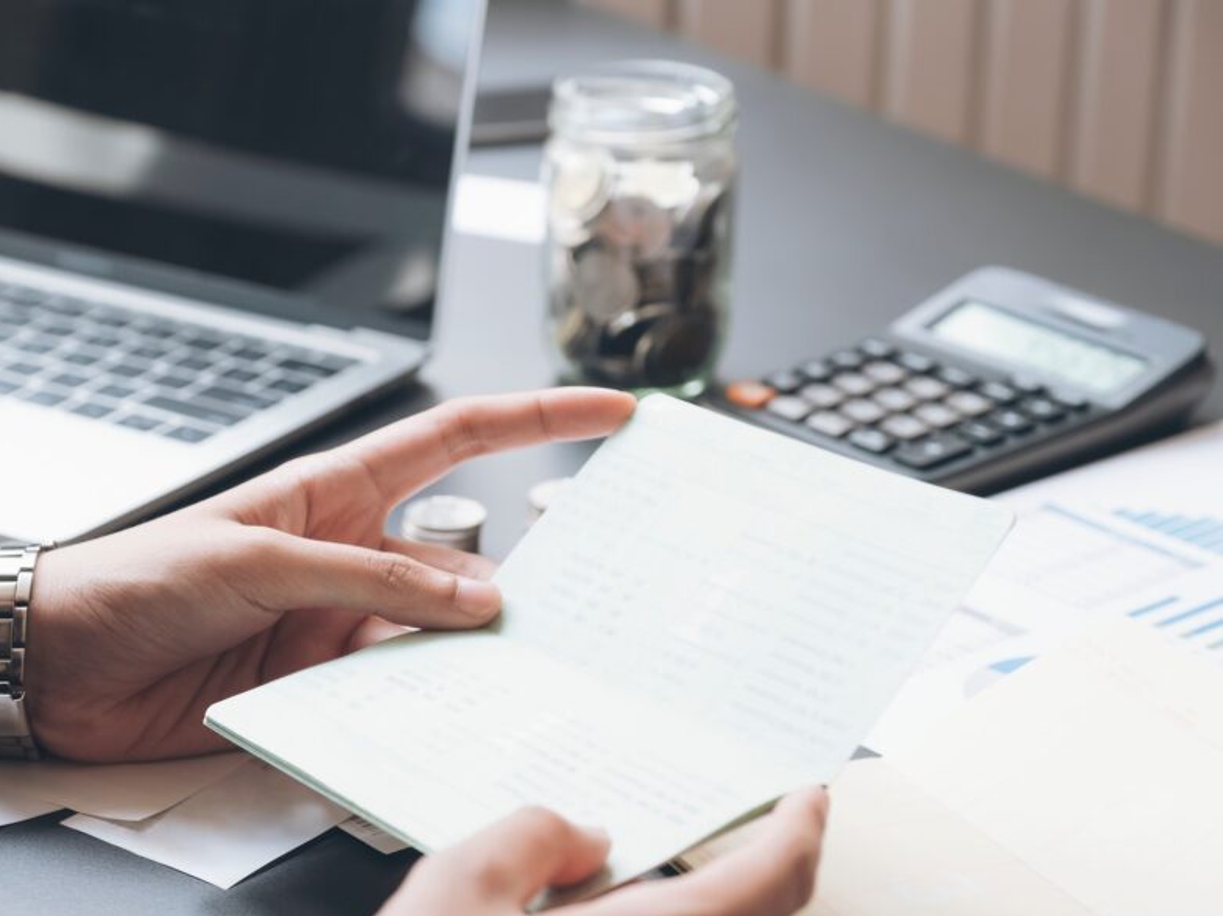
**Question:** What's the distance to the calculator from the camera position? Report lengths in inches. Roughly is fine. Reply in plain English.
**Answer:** From the lens, the calculator is about 35 inches away.

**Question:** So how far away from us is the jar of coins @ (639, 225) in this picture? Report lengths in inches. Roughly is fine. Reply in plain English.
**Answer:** The jar of coins @ (639, 225) is at a depth of 34 inches.

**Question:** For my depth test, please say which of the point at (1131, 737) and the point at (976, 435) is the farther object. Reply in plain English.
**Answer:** Of the point at (1131, 737) and the point at (976, 435), the more remote from the camera is the point at (976, 435).

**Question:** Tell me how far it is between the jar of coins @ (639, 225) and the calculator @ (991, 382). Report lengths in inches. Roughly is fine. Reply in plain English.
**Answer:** The distance from the jar of coins @ (639, 225) to the calculator @ (991, 382) is 5 inches.

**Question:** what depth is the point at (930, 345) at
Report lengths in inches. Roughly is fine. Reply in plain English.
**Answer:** The distance from the camera to the point at (930, 345) is 36 inches.

